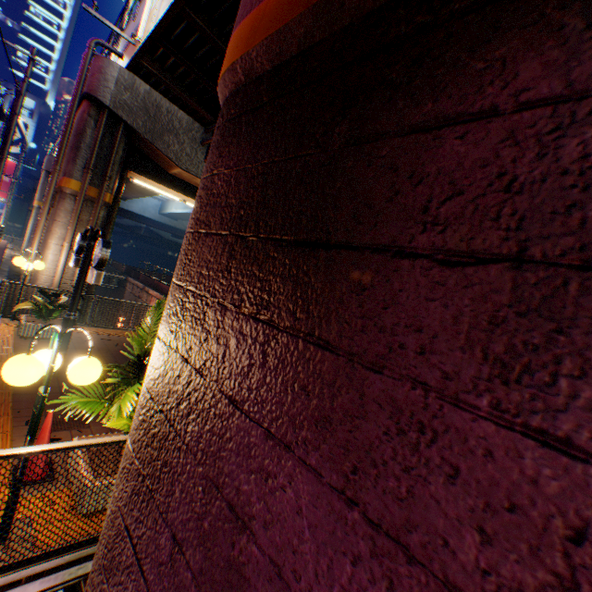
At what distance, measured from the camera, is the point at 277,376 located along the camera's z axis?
4.03ft

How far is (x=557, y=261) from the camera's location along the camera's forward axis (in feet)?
2.23

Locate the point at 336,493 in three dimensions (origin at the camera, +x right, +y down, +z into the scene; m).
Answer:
(0.13, 0.63, 0.95)

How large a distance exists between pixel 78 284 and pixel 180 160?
757cm

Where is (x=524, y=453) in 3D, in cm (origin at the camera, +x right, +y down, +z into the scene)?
(50, 35, 65)

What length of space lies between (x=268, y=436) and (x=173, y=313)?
1.22m

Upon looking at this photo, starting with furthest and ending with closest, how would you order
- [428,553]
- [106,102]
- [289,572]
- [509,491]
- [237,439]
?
1. [106,102]
2. [237,439]
3. [289,572]
4. [428,553]
5. [509,491]

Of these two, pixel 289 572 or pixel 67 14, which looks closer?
pixel 289 572

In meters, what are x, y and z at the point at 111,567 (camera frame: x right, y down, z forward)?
(-1.22, 1.79, 1.95)

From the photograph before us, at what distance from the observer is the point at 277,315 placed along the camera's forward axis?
1302 millimetres

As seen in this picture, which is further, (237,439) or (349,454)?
(237,439)

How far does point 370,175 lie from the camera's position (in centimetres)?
110

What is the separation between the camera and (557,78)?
0.75 m

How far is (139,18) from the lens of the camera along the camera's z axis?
1016cm

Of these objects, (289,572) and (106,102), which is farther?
(106,102)

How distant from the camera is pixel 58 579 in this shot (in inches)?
118

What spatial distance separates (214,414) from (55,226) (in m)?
12.3

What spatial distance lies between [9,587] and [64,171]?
472 inches

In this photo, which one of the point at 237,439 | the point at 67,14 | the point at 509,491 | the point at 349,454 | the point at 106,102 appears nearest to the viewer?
the point at 509,491

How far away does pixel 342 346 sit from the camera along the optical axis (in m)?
1.04

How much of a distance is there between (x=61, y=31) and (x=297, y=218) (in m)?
81.1

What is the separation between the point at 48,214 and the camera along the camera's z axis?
1042 centimetres

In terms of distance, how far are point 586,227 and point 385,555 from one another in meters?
0.96
